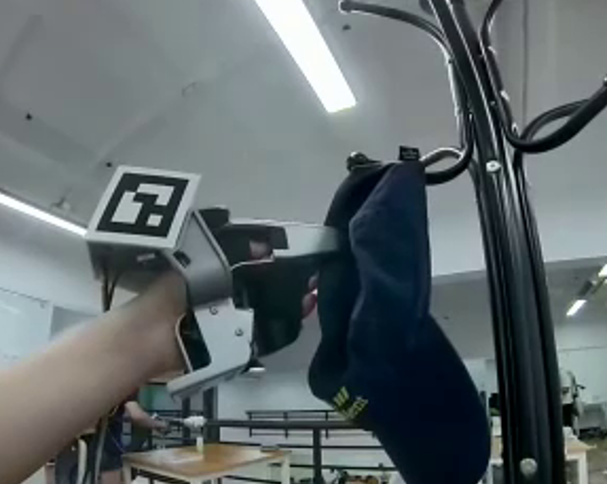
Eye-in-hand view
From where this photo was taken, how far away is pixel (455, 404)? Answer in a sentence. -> In camera coordinates, pixel (455, 404) has a depth of 6.4 inches.
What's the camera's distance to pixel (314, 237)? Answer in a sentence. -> The scene depth at pixel (314, 237) is 10.3 inches.
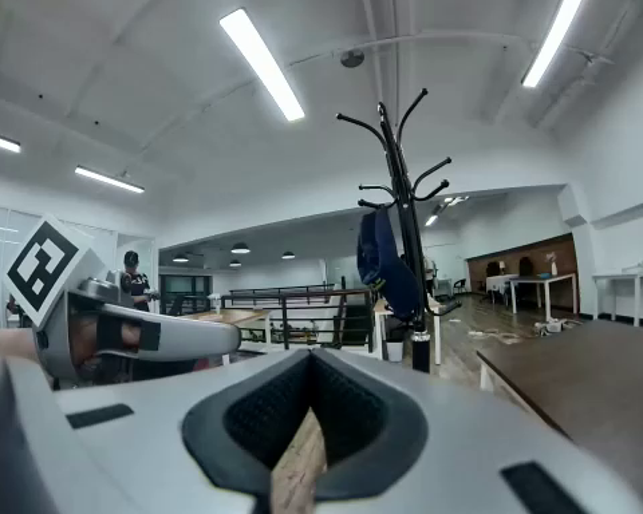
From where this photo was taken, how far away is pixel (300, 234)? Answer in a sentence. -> In camera coordinates, pixel (300, 234) has a depth of 181.6 inches.
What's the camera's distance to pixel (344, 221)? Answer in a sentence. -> The scene depth at pixel (344, 221) is 173.8 inches.
